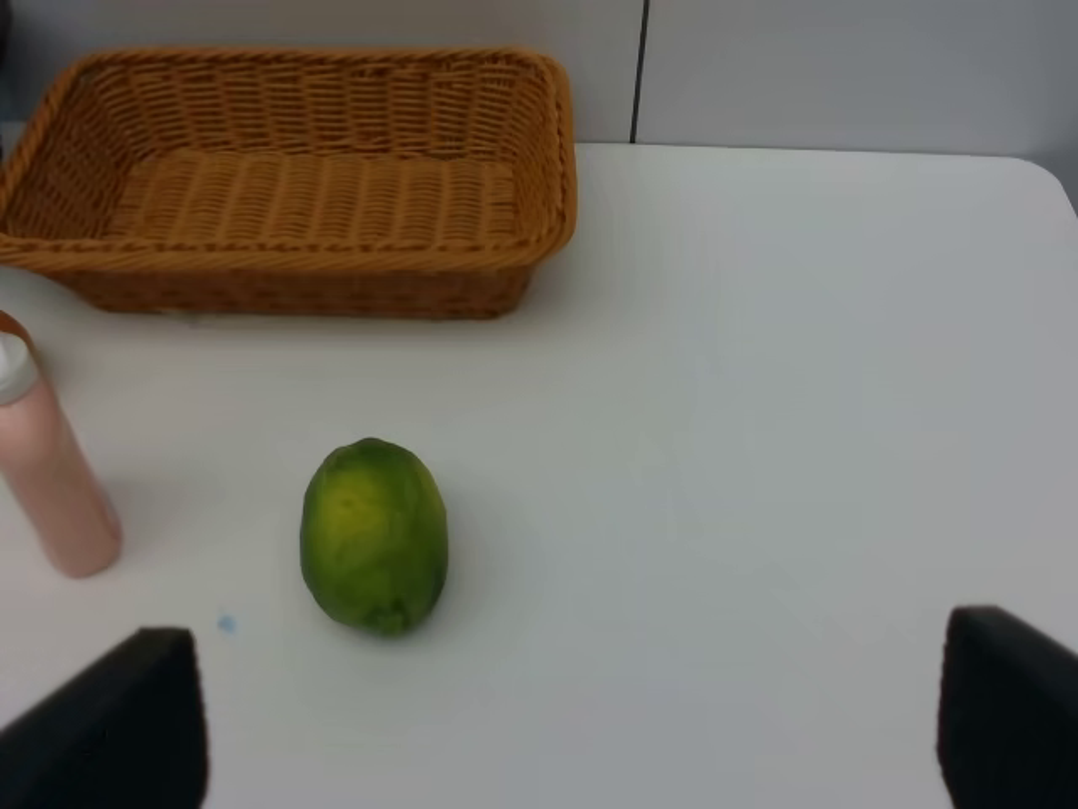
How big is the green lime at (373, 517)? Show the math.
Actual span ≈ 7.9 cm
Edge pixels: (373, 439), (373, 634)
Span in the image = 634 − 439 = 195 px
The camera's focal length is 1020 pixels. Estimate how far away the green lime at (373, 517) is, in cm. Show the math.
Distance = focal length × actual span ÷ span in the image = 1020 × 7.9 ÷ 195 = 41.3 cm
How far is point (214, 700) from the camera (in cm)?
40.3
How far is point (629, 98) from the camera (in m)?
0.65
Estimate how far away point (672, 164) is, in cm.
65.6
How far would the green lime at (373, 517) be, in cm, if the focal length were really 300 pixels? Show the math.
Distance = focal length × actual span ÷ span in the image = 300 × 7.9 ÷ 195 = 12.2 cm
